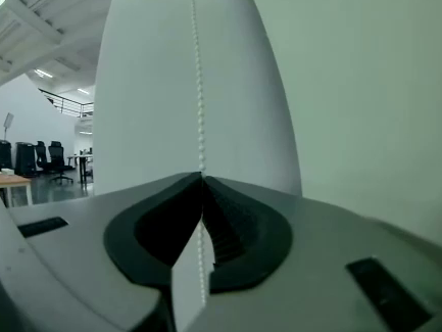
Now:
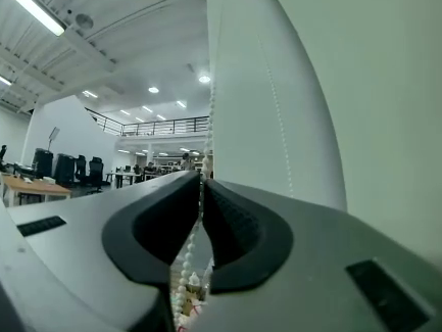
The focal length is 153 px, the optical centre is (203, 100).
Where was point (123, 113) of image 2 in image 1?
[80, 92]
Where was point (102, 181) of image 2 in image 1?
[64, 166]
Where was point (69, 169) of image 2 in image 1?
[30, 157]
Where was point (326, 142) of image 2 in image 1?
[251, 62]
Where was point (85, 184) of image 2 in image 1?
[48, 171]
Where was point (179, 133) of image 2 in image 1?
hidden
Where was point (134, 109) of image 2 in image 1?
[92, 87]
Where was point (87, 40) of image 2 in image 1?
[31, 9]
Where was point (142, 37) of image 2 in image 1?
[90, 1]
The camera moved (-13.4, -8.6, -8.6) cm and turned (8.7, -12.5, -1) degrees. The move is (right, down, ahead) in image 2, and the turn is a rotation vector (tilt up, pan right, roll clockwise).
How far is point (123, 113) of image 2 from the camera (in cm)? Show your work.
Same point in image 1: (80, 92)
Lens distortion: too large to triangulate
Estimated depth ≈ 414.5 cm
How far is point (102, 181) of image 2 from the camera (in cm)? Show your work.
Same point in image 1: (64, 166)
Lens distortion: too large to triangulate
Estimated depth ≈ 343.9 cm
